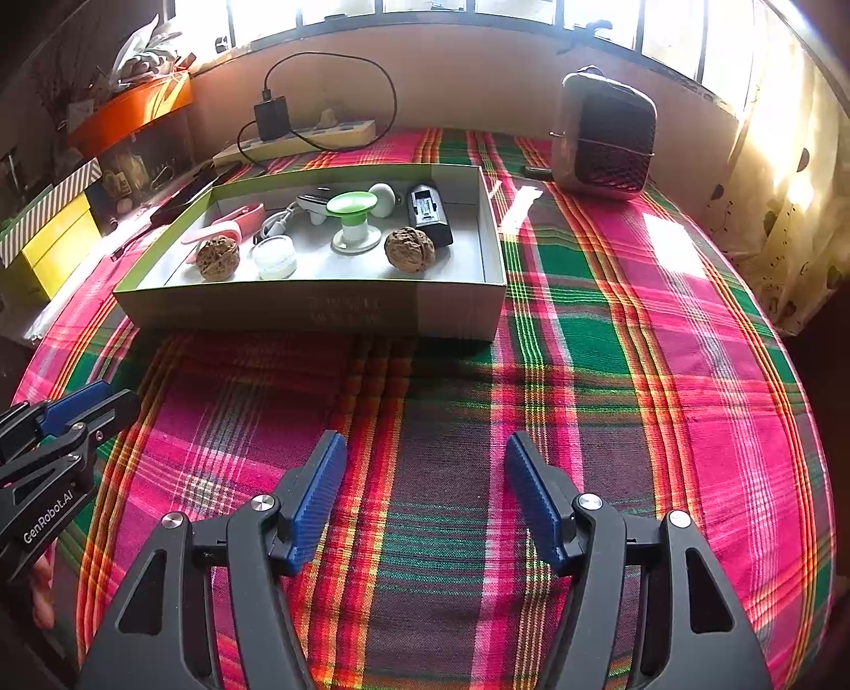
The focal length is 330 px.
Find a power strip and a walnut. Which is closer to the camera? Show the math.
Power strip: pixel (358, 132), depth ≈ 35.6 cm
Walnut: pixel (408, 248), depth ≈ 16.9 cm
Compare the depths: 16.9 < 35.6
Closer: walnut
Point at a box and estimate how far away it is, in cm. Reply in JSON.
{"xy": [334, 293], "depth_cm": 13.7}
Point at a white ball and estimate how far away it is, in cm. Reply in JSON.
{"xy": [388, 207], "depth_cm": 21.7}
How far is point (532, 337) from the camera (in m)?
0.16
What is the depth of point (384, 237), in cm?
21.2
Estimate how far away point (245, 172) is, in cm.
35.4
